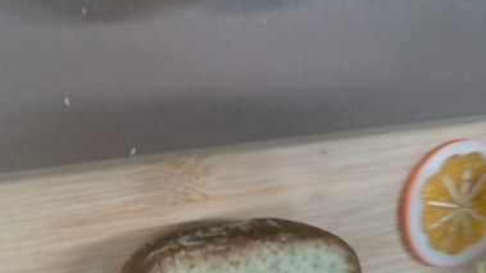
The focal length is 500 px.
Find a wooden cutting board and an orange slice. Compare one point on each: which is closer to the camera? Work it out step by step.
Wooden cutting board: pixel (12, 256), depth ~ 17.2 cm
Orange slice: pixel (457, 191), depth ~ 21.6 cm
Compare the depths: 17.2 < 21.6
Closer: wooden cutting board
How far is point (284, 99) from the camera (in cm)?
20.5
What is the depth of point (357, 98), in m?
0.214
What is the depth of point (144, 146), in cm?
19.2
